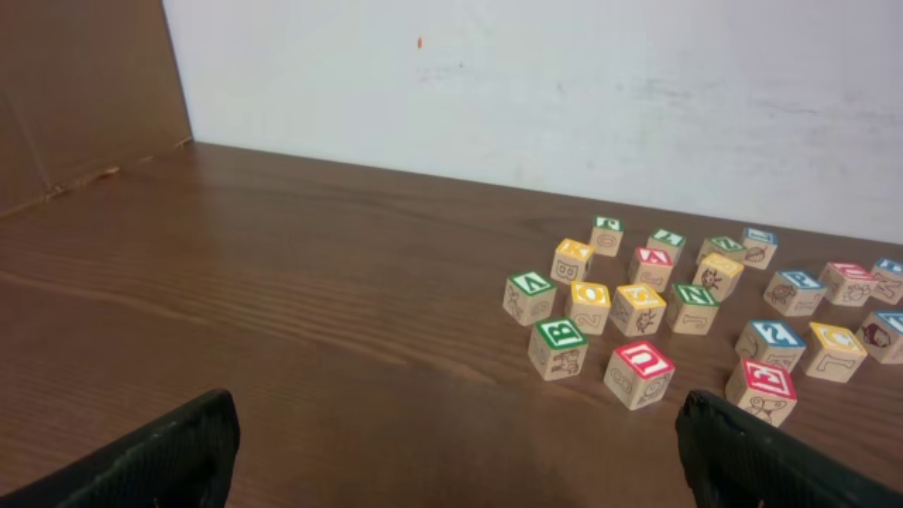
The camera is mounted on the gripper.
1. If the gripper were to line up with the cube at column 641, row 367, would it shift left or right? Tell me briefly.
Right.
